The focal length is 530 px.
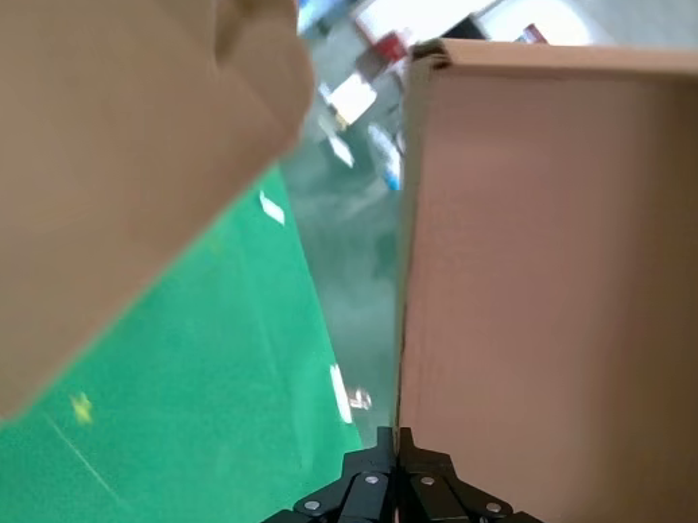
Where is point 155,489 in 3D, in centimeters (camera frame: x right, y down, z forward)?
(-14.4, 17.1, 40.2)

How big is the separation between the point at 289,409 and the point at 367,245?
2.73 metres

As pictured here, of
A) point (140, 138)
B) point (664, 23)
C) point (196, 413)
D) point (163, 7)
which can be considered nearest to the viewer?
point (163, 7)

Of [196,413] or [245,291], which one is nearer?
[196,413]

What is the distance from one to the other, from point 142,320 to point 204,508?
0.17m

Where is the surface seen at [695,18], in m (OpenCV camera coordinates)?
(2.691, -1.889, 3.884)

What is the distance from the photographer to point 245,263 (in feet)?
2.25

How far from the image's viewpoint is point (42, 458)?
13.57 inches

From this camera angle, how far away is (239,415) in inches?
20.50

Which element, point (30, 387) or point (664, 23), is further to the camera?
point (664, 23)

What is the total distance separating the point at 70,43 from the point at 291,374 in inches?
18.61

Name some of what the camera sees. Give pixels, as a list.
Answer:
- box wall [580, 283]

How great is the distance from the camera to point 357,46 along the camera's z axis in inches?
183.80

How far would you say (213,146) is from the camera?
0.808 feet

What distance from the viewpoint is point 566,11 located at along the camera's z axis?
5.17m

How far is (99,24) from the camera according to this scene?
0.705 ft

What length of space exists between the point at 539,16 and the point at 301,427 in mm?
5692

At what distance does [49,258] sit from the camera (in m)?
0.27
